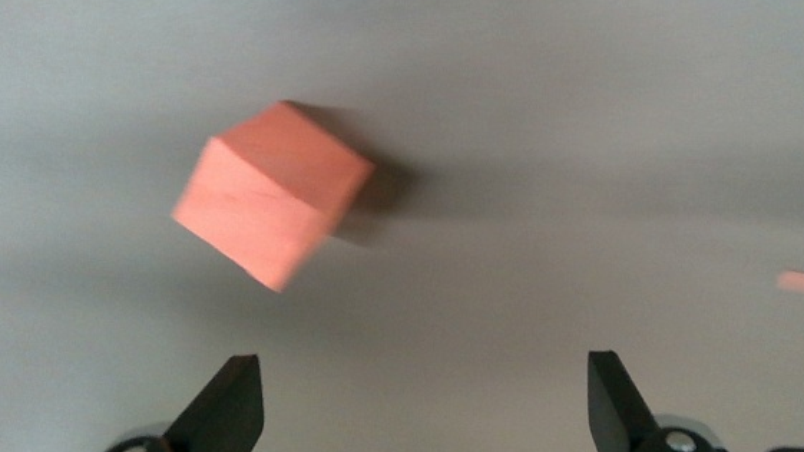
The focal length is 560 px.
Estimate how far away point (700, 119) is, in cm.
26.1
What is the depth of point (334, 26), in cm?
29.1
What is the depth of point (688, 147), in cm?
26.7
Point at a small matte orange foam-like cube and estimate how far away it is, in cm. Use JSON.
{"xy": [273, 185], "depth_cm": 26.4}
